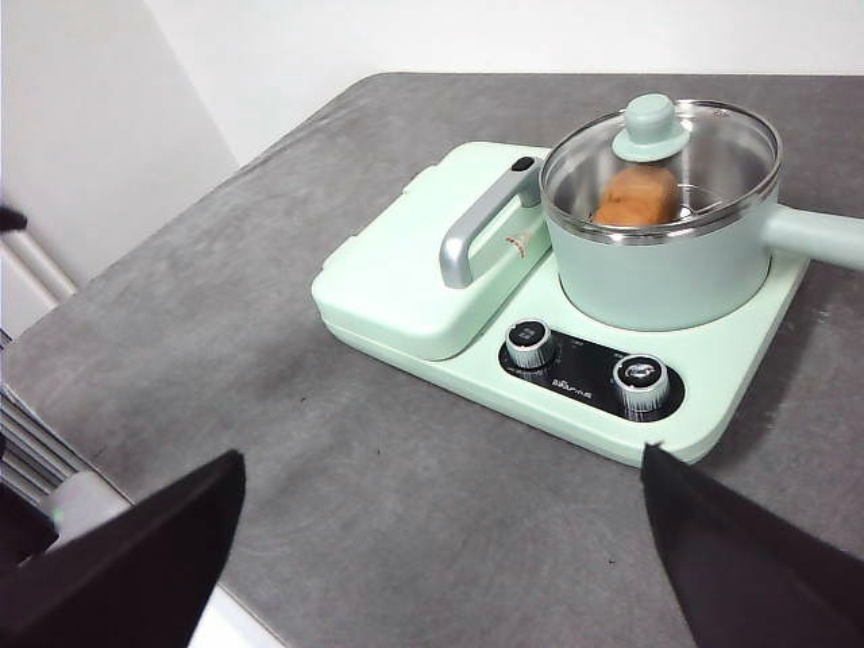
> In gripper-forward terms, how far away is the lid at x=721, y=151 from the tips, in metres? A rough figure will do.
0.34 metres
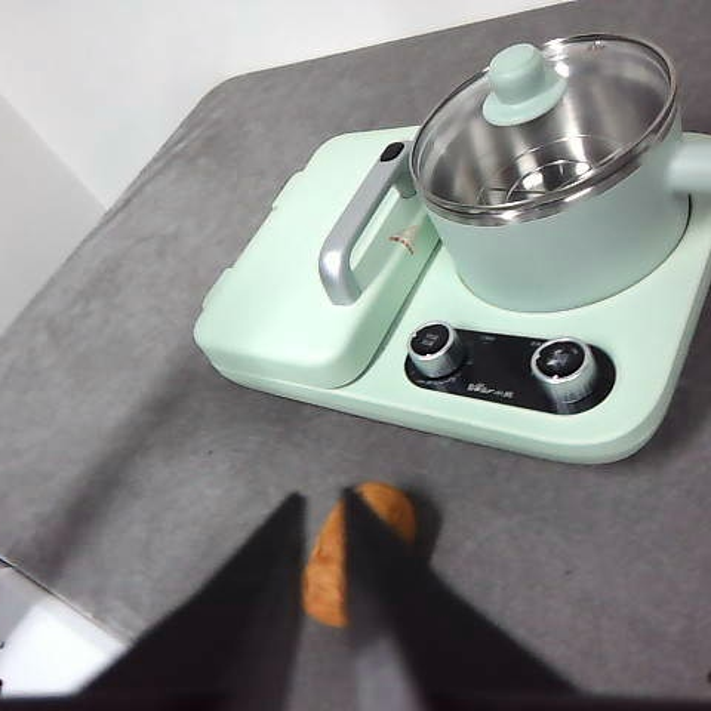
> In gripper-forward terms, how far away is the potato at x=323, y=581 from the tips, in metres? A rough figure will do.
0.21 metres
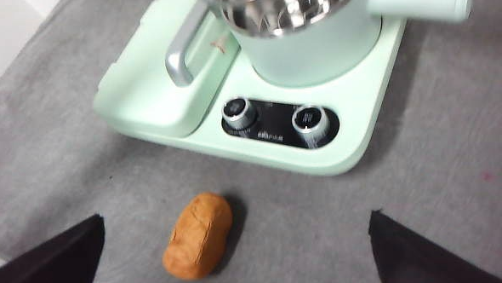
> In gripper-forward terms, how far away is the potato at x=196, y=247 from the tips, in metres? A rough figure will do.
0.21 metres
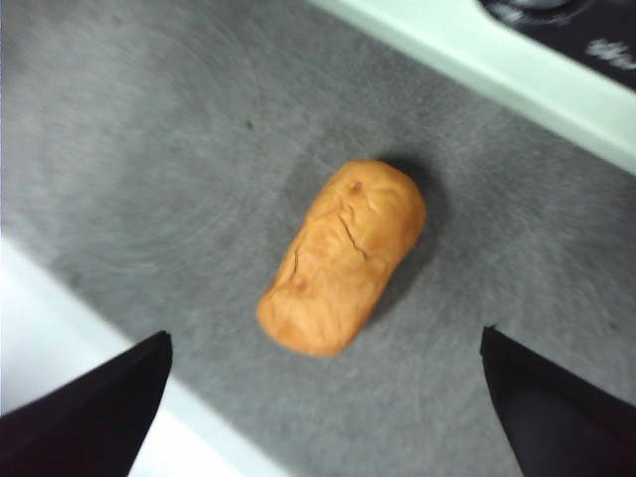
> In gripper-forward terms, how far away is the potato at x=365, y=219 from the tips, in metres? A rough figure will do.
0.07 metres
